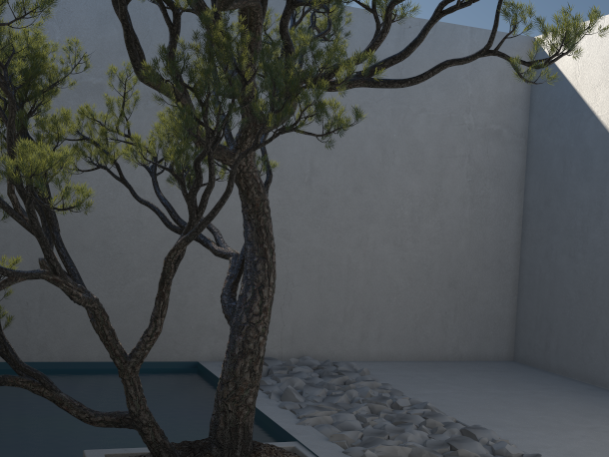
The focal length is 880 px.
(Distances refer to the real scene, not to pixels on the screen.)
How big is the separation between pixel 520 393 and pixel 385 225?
70.1 inches

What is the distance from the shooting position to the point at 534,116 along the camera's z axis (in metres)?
7.30

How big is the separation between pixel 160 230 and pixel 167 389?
1.26 metres

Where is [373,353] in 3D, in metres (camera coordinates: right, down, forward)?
(0.55, 0.99, 6.98)

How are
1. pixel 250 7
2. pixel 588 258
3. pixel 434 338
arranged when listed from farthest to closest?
pixel 434 338 → pixel 588 258 → pixel 250 7

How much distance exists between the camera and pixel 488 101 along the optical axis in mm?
7250

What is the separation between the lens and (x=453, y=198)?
23.5ft

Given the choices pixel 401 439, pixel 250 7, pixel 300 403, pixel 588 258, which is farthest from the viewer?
pixel 588 258

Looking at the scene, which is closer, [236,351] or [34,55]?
[236,351]

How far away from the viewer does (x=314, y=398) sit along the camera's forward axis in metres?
5.30

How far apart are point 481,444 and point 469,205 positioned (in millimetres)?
3111

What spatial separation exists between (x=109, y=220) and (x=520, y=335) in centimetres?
347

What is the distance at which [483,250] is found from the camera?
7276 millimetres

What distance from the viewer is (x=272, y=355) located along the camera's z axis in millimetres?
6704

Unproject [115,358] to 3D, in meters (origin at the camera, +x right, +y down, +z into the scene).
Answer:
(-0.71, 0.49, 3.40)

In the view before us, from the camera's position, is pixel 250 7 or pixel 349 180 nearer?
pixel 250 7

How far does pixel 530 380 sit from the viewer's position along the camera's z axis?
253 inches

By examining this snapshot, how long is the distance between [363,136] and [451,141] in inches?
30.7

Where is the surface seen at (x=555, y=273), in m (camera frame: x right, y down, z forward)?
(1.99, 0.36, 6.90)

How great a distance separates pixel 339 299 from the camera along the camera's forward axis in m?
6.87

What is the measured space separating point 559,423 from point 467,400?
27.6 inches

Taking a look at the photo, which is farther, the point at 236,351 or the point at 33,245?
the point at 33,245

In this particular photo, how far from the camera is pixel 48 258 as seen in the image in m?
3.01
